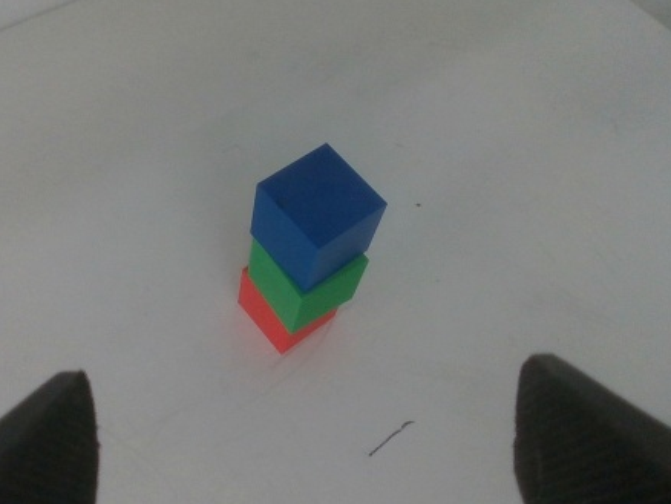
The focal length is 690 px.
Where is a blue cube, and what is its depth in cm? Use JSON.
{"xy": [320, 206], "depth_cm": 37.9}
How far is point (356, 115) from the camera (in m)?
0.630
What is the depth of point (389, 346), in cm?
50.7
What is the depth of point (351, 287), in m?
0.445
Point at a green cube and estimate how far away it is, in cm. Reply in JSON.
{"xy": [299, 305], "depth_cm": 41.4}
